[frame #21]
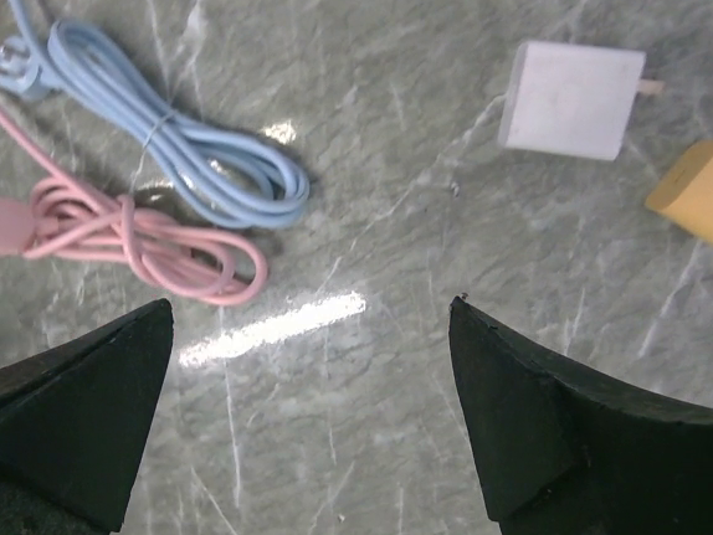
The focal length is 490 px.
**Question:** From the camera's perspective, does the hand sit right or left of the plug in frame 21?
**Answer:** right

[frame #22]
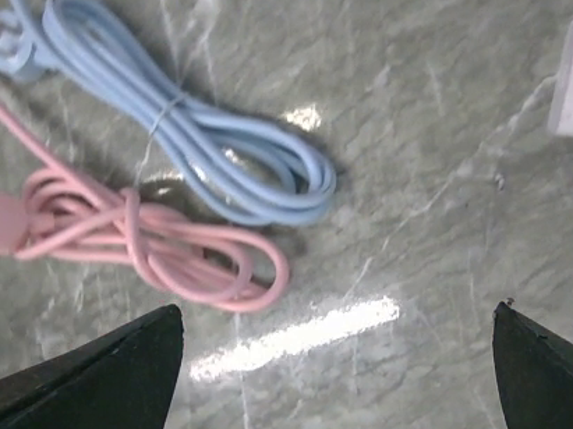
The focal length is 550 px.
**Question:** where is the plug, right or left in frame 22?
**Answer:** left

